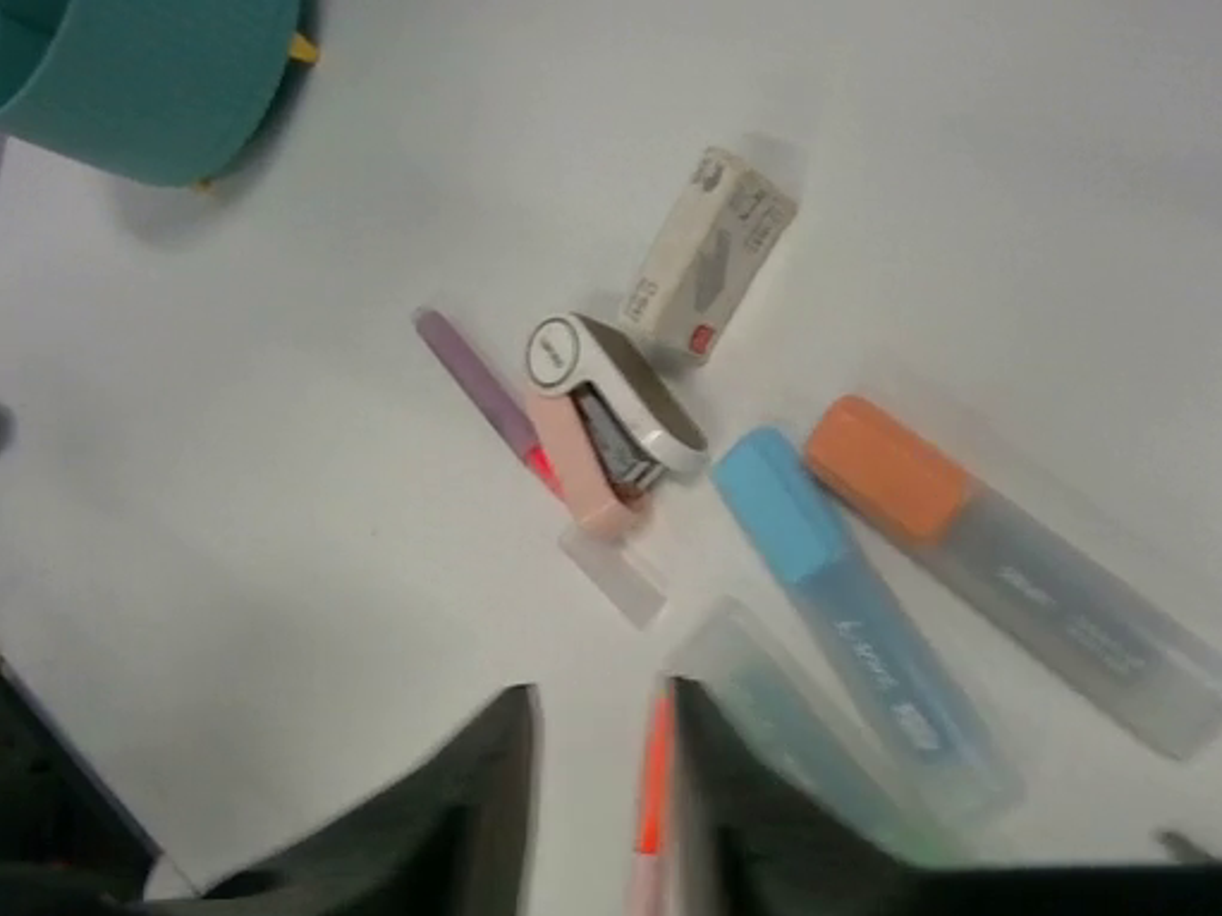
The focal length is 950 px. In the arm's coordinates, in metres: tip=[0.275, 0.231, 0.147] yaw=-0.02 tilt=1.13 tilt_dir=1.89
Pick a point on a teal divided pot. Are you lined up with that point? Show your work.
Teal divided pot: at (149, 89)
Spot straight below the gripper: (876, 707)
Offset right in the image ≈ -0.254 m
Offset up in the image ≈ 0.241 m
Image right, in the arm's axes = (cos(yaw), sin(yaw)) = (cos(-0.02), sin(-0.02)) = (1.000, -0.020)
Image up, in the arm's axes = (-sin(yaw), cos(yaw)) = (0.020, 1.000)
Move = offset right * image right + offset up * image up = -0.254 * (1.000, -0.020) + 0.241 * (0.020, 1.000) = (-0.249, 0.246) m
Target = tip + move = (0.275, 0.231) + (-0.249, 0.246) = (0.026, 0.477) m
Length of the move = sqrt((-0.249)^2 + 0.246^2) = 0.350 m
Lined up (within 0.02 m)? 0.350 >= 0.02, so no
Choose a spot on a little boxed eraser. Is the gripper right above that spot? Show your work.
Little boxed eraser: at (730, 216)
Spot straight below the gripper: (876, 707)
Offset right in the image ≈ -0.024 m
Offset up in the image ≈ 0.130 m
Image right, in the arm's axes = (cos(yaw), sin(yaw)) = (cos(-0.02), sin(-0.02)) = (1.000, -0.020)
Image up, in the arm's axes = (-sin(yaw), cos(yaw)) = (0.020, 1.000)
Move = offset right * image right + offset up * image up = -0.024 * (1.000, -0.020) + 0.130 * (0.020, 1.000) = (-0.021, 0.130) m
Target = tip + move = (0.275, 0.231) + (-0.021, 0.130) = (0.254, 0.361) m
Length of the move = sqrt((-0.021)^2 + 0.130^2) = 0.132 m
Lined up (within 0.02 m)? 0.132 >= 0.02, so no
